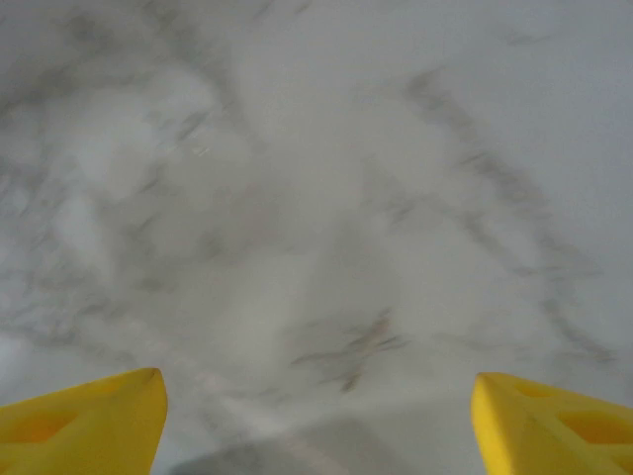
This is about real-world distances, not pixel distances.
distance point 505,49 to point 397,373: 129 millimetres
estimated depth of point 505,49: 147 millimetres
measured distance point 215,114 to point 607,356: 173 millimetres
